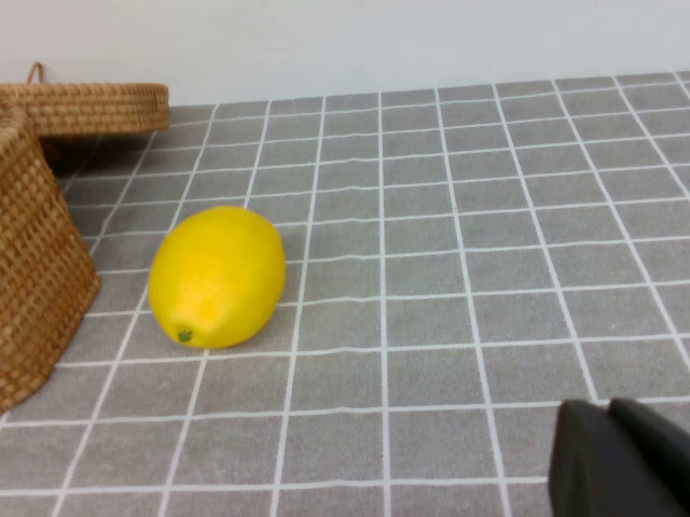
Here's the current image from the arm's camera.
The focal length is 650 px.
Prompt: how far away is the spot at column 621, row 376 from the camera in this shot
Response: The camera is 34.7 cm from the spot at column 621, row 376.

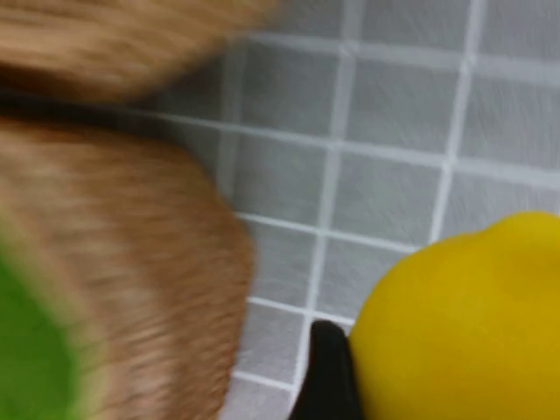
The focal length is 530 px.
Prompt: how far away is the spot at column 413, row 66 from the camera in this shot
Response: The camera is 24.9 cm from the spot at column 413, row 66.

